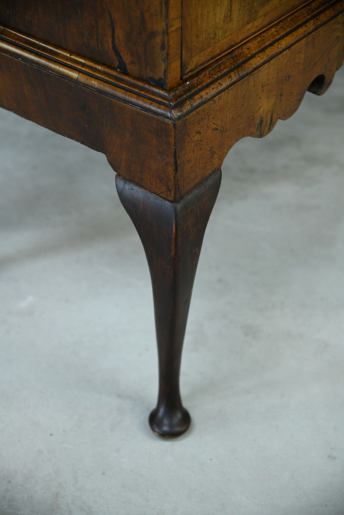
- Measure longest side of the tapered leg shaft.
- 270 mm
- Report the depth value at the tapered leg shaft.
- 1099 mm
